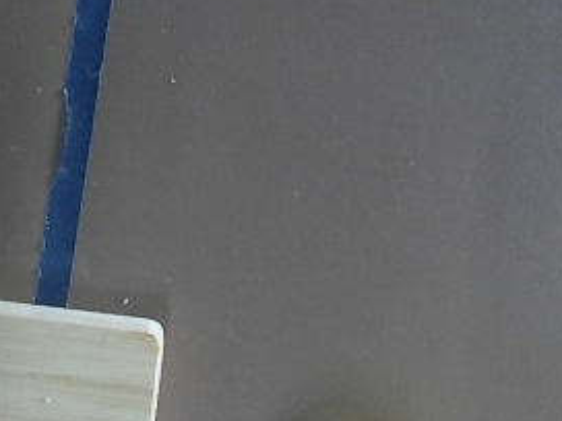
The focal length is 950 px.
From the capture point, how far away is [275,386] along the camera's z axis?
29.9cm

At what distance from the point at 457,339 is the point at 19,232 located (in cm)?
13.9

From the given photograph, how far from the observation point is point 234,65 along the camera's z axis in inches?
11.28

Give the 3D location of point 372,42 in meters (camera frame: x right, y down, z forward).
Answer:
(0.028, -0.051, 0.288)

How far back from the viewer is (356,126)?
0.955 feet

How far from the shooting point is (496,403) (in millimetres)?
304

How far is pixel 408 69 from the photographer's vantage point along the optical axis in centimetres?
29.0

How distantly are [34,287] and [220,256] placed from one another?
58 mm

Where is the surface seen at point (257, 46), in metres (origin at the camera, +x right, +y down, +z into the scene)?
(-0.007, -0.049, 0.286)

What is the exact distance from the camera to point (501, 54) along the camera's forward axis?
0.292 m

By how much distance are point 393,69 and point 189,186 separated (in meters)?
0.071

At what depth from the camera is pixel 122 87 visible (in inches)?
11.22

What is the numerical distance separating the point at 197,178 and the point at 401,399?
0.095 m

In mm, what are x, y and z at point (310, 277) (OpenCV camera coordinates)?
(9, 21, 296)

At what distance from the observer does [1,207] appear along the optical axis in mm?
287

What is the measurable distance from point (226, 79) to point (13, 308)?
9.4 cm

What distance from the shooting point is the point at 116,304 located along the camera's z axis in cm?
29.3

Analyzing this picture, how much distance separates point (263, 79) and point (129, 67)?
4.0 centimetres
